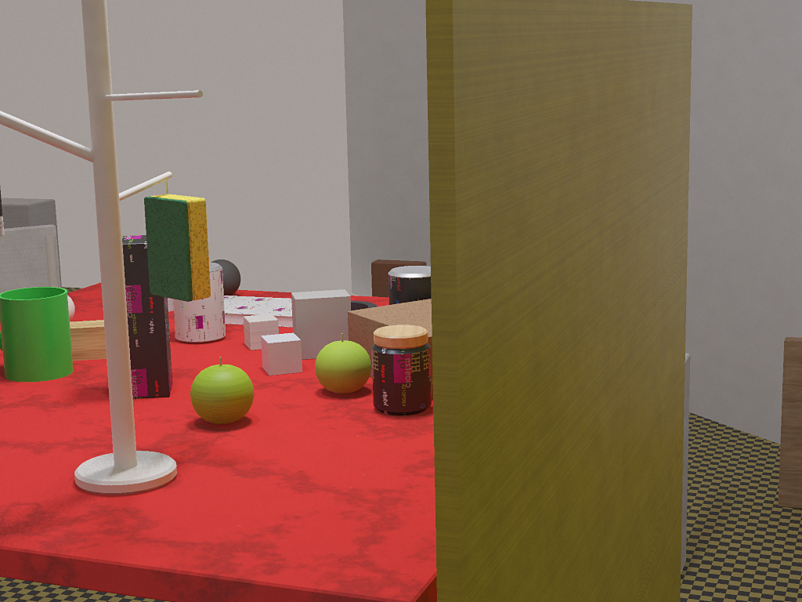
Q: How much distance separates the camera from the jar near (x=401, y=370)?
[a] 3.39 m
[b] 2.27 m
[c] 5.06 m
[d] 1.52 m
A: [d]
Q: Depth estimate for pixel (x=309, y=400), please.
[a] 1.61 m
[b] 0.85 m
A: [a]
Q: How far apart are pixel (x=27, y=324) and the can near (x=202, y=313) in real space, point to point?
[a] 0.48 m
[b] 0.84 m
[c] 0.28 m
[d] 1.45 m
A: [c]
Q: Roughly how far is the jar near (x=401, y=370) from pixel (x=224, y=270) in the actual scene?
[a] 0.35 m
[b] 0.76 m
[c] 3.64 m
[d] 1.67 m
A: [b]
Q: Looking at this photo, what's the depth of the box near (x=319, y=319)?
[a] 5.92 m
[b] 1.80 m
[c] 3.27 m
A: [b]
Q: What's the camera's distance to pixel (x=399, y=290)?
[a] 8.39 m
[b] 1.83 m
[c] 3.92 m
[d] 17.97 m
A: [b]
